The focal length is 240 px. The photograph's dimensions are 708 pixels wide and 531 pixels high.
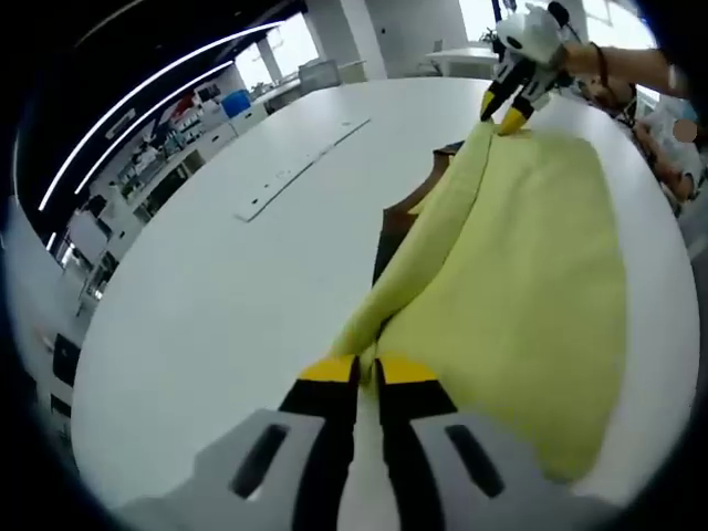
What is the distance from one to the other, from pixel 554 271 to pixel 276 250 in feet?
0.79

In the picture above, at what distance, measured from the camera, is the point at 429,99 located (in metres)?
0.41

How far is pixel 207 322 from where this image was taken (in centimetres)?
18.9

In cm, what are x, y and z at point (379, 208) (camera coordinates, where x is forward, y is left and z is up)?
(21.5, -1.5, 4.8)

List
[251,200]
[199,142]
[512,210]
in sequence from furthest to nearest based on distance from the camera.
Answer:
[199,142], [251,200], [512,210]

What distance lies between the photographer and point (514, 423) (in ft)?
0.26

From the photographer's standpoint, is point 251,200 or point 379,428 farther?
point 251,200

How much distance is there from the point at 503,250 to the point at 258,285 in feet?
0.67

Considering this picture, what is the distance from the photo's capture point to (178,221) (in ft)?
1.27

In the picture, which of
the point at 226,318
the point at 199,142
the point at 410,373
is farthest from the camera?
the point at 199,142

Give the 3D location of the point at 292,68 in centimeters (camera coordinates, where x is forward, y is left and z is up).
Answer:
(417.4, 178.9, 480.3)

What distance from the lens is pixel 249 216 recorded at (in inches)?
10.95

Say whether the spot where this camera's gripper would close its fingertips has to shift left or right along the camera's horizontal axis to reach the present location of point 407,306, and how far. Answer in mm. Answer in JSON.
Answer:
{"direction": "right", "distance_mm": 30}

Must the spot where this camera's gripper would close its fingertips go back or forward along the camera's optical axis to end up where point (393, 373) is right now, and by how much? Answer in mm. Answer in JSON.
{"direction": "back", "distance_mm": 29}

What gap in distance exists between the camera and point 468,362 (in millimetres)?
110

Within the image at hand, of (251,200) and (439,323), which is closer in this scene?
(439,323)

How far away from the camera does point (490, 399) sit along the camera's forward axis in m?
0.09

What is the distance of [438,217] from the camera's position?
16.5 centimetres

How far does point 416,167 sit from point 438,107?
23.3 cm

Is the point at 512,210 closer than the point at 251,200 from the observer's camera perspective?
Yes

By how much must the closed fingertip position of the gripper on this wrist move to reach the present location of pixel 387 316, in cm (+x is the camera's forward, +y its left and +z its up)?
(1.8, -1.7, 1.5)

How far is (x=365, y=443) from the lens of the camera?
10.2 centimetres

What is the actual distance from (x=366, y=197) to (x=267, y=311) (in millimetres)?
145

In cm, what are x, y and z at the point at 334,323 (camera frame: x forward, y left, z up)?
(15.6, 2.0, -4.4)

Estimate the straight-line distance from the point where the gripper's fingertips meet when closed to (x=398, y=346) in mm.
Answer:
23

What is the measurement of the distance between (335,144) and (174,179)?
3.05m

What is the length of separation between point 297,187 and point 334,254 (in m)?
0.14
